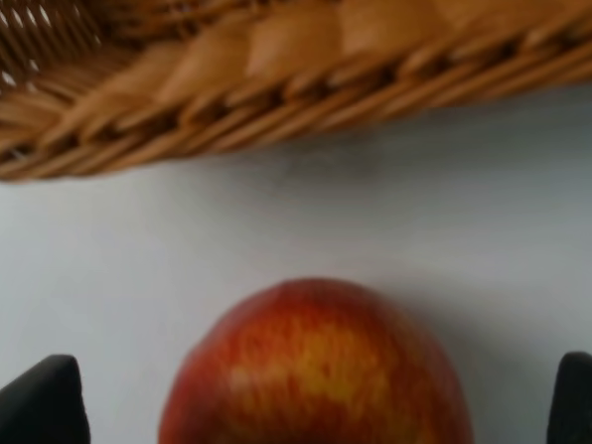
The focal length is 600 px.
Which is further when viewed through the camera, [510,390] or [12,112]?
[510,390]

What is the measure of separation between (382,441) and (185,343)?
113 millimetres

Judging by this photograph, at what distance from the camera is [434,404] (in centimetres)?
13.3

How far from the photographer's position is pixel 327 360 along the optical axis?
0.424ft

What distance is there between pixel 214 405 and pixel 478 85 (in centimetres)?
8.8

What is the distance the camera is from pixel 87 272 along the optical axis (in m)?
0.22

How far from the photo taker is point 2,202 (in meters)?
0.22

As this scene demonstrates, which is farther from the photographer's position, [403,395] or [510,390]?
[510,390]

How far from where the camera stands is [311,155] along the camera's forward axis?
20.6 centimetres

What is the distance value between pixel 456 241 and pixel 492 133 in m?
0.04

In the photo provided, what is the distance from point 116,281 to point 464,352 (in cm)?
12.6

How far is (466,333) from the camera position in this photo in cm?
20.7

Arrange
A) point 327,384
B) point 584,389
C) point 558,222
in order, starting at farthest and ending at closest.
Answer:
point 558,222
point 327,384
point 584,389

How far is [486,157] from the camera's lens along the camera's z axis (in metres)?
0.20

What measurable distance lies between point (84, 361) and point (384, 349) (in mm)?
141

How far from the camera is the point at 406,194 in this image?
0.20 metres

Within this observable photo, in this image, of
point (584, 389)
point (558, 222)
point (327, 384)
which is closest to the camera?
point (584, 389)

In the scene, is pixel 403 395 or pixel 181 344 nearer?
pixel 403 395

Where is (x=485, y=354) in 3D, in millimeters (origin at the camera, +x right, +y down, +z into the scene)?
(64, 45, 207)

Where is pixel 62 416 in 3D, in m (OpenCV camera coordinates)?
(-0.041, 0.034, 0.106)

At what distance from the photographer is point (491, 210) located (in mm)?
200

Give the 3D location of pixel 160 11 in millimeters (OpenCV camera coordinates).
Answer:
(-45, -70, 201)

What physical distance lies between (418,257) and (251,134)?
9.6cm
